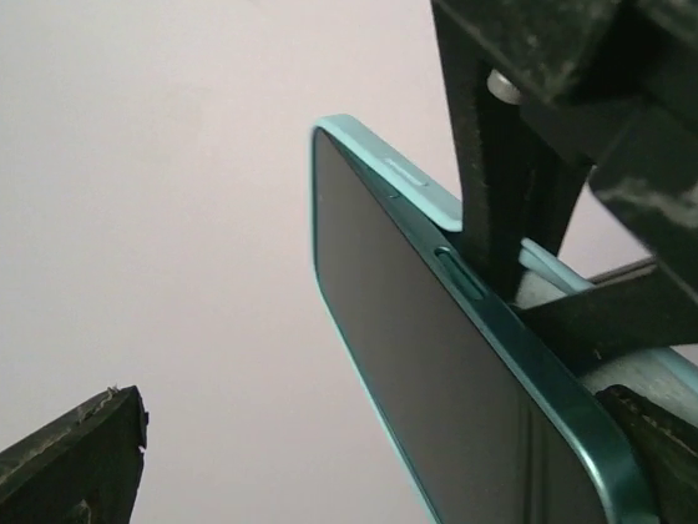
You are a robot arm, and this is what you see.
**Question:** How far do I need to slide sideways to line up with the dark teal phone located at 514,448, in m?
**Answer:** 0.027 m to the right

